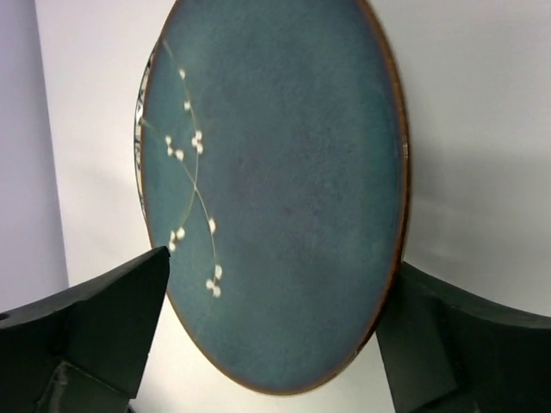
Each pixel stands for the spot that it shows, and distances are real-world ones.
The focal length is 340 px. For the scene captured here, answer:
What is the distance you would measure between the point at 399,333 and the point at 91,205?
1.349ft

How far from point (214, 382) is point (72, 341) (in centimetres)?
23.7

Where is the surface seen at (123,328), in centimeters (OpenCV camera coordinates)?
(-4.8, 3.7, 10.6)

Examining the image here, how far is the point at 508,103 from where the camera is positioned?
0.12 metres

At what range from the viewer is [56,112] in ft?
1.49

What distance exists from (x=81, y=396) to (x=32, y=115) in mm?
506

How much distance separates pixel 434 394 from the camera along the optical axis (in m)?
0.08

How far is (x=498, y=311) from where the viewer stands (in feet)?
0.25

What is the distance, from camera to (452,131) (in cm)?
13.6

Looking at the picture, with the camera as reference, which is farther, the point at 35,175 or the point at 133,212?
the point at 35,175

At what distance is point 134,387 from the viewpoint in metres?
0.11

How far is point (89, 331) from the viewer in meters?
0.09

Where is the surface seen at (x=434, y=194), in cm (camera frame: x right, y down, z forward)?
(6.7, -0.6, 14.4)

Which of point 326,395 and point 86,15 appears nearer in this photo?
point 326,395

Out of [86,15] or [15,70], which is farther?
[15,70]

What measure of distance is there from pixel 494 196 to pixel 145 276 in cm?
13.5

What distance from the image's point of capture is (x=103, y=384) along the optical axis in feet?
0.31
